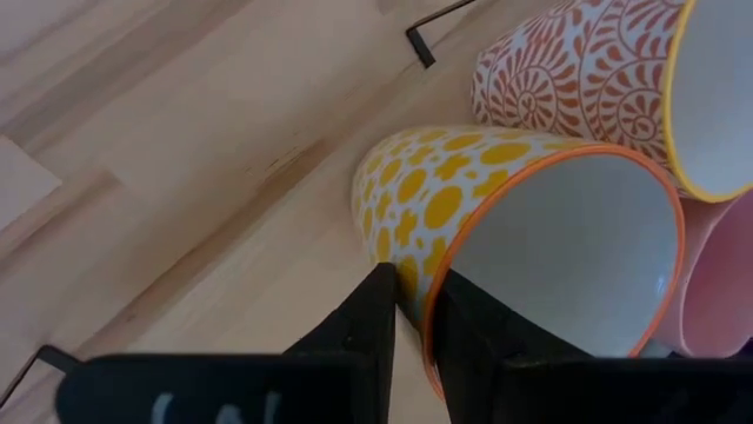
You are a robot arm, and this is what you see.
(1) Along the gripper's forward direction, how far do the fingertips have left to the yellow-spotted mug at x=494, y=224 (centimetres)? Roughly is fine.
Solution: 5 centimeters
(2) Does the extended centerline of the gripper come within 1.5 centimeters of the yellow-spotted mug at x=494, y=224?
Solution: no
